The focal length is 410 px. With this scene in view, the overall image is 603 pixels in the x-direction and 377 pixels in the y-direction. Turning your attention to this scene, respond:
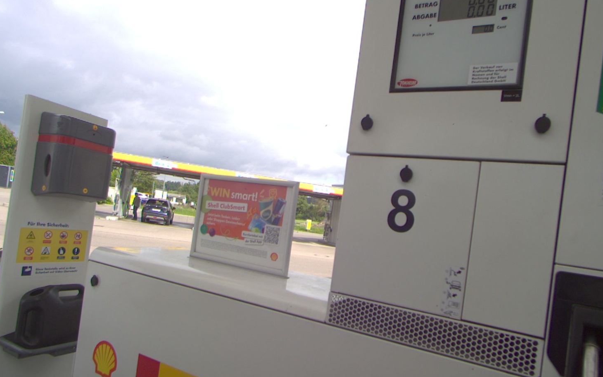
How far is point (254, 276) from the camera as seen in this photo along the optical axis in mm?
9808

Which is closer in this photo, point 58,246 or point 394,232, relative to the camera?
point 58,246

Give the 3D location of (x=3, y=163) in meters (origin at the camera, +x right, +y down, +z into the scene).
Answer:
(-35.12, -2.78, 47.86)

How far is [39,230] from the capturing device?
14.4 meters

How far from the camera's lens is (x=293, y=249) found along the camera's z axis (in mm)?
22178

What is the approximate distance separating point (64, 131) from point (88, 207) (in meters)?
0.50

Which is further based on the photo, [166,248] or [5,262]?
[166,248]

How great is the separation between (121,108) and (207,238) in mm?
19482

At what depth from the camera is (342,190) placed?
26.2 m

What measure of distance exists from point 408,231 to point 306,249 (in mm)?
6980

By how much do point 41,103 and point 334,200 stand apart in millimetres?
28349

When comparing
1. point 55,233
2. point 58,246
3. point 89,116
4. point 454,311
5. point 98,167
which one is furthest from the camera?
point 55,233

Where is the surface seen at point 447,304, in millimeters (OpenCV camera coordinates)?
(3662, 2811, 10116)

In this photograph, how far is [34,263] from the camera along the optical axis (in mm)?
7692

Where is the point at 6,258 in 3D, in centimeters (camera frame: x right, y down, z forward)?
(-575, 131, 781)

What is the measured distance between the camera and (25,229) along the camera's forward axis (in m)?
14.1

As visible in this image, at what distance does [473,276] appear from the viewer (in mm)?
19762

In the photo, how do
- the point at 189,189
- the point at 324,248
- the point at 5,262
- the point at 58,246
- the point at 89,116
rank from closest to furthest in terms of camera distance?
the point at 189,189, the point at 89,116, the point at 5,262, the point at 58,246, the point at 324,248

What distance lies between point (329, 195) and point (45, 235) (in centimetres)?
1996

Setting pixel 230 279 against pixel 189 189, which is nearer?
pixel 189 189

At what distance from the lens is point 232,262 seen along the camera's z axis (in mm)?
13389

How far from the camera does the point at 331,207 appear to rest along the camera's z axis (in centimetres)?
3223

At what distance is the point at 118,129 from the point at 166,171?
25.6 meters
